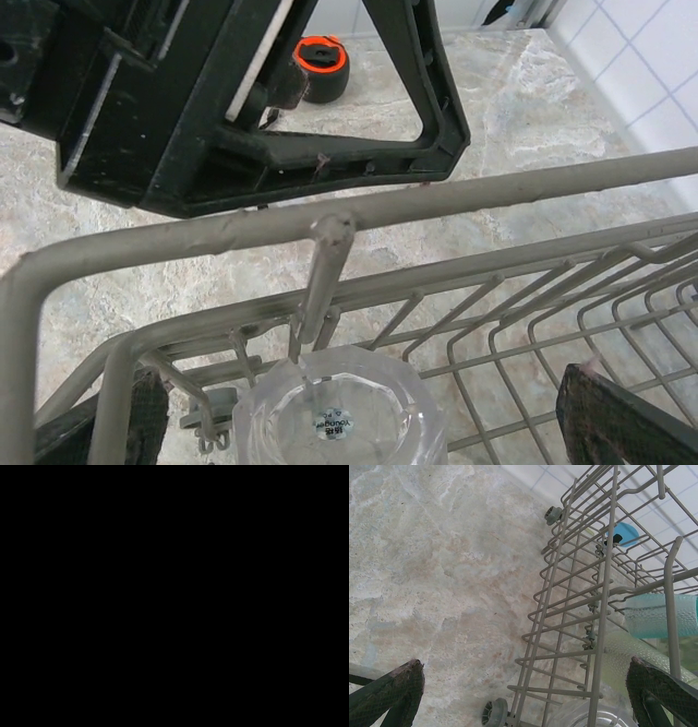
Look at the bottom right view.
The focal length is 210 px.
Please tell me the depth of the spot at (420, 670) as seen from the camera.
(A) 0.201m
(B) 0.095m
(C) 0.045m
B
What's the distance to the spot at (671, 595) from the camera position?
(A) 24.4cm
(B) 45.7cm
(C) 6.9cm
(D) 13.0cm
D
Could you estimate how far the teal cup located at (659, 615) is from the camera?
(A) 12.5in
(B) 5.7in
A
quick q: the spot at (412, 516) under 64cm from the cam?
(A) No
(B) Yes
B
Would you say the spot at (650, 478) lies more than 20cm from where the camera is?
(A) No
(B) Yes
B
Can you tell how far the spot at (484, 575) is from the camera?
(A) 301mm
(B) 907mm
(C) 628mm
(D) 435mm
A
